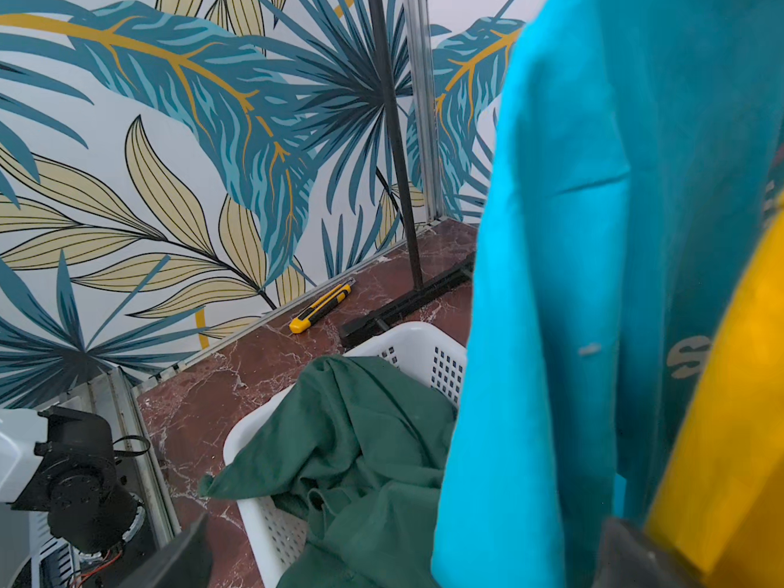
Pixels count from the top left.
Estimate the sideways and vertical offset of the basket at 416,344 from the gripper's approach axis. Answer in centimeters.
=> 1.1 to the right, then 16.3 down
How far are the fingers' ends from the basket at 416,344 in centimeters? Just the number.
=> 40.2
